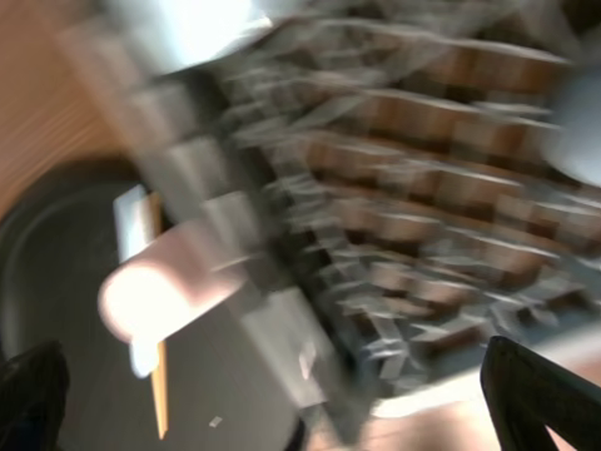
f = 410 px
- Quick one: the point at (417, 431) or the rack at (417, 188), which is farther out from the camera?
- The point at (417, 431).
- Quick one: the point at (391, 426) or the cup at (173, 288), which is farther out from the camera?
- The point at (391, 426).
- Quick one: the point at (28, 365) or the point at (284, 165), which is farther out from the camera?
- The point at (284, 165).
